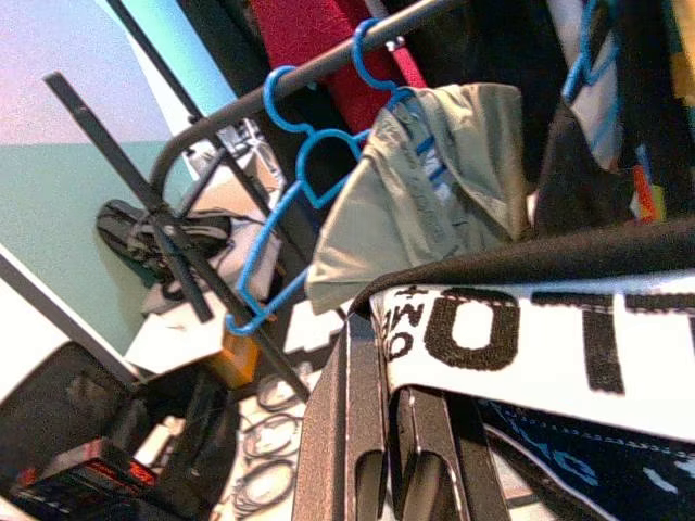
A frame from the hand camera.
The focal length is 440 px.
[request] Is the camera closer to the surface at (x=464, y=315) than to the surface at (x=261, y=506)?
[reply] yes
[request] Find the depth of the surface at (x=510, y=399). (in centimeters) Round it.
[reply] 6 centimeters
[request] From the viewpoint of this shot, is the surface at (x=298, y=86) under 60 centimeters away?
[reply] yes
[request] Q: distance between the surface at (x=464, y=315) and the surface at (x=261, y=506)? (in centimeters) Round it.
[reply] 129 centimeters
